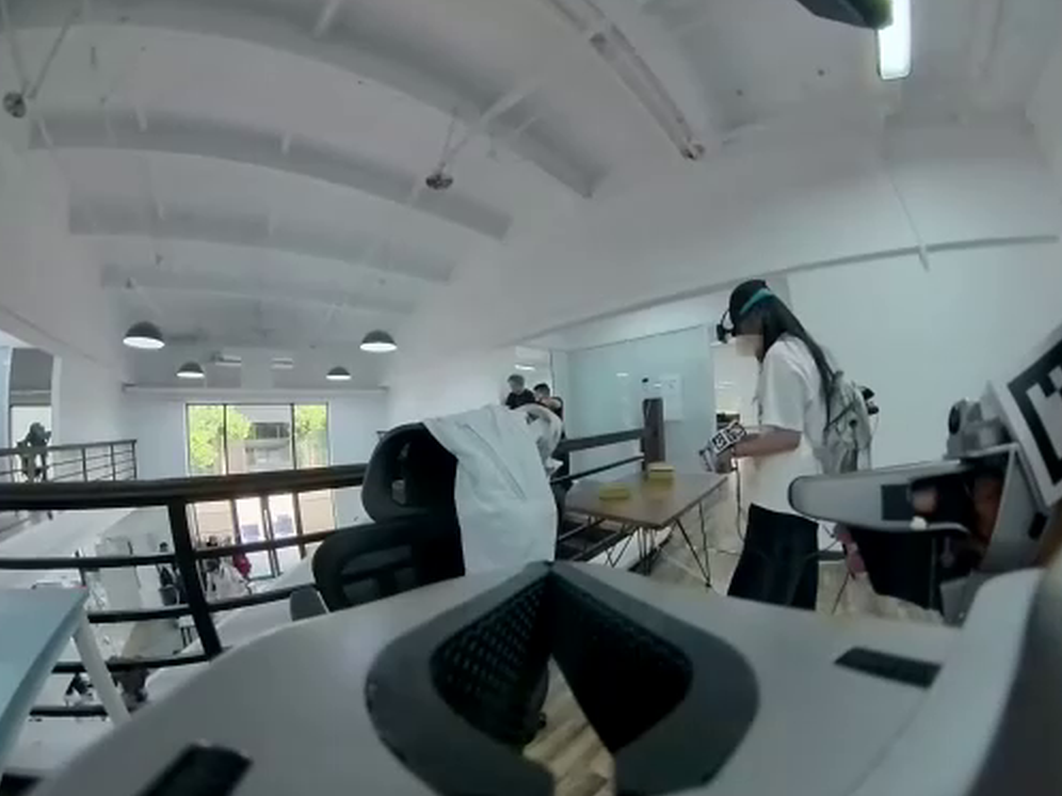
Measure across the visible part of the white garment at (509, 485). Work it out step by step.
Real size: about 14.2 cm
Endpoints: (454, 500), (547, 475)
Size in the image = sqrt((547 - 454)^2 + (500 - 475)^2) = 96 px
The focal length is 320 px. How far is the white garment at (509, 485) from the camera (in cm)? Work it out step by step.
Distance = focal length * real size / size in the image = 320 * 14.2 / 96 = 47.3 cm
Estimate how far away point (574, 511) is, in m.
1.575
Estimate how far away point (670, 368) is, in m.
4.635
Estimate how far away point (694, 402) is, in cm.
443.7
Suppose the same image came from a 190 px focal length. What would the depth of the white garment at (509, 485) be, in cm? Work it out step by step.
Distance = focal length * real size / size in the image = 190 * 14.2 / 96 = 28.1 cm
